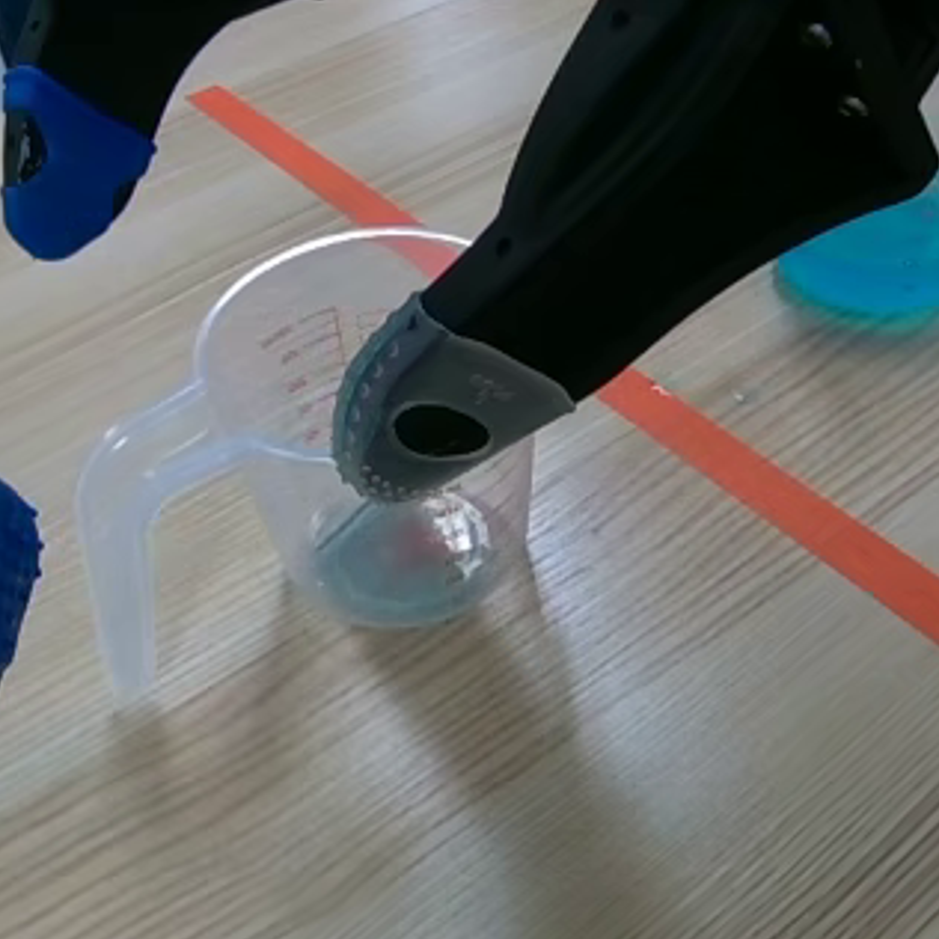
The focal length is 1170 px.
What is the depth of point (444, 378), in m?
0.148
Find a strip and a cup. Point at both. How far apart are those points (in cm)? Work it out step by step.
Strip: pixel (889, 574), depth: about 33.9 cm
Cup: pixel (387, 566), depth: about 32.0 cm
Offset across the image: about 14.6 cm
Depth offset = 33.9 - 32.0 = 1.9 cm
Straight-line distance = sqrt(offset across the image^2 + depth offset^2) = sqrt(14.6^2 + 1.9^2) = 14.7 cm
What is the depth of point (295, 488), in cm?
29.1
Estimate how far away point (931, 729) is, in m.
0.303
